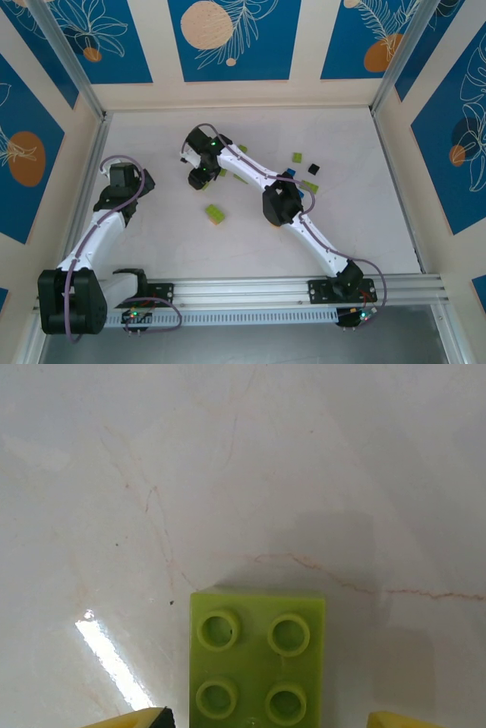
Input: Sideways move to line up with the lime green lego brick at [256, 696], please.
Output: Left by 0.004 m.
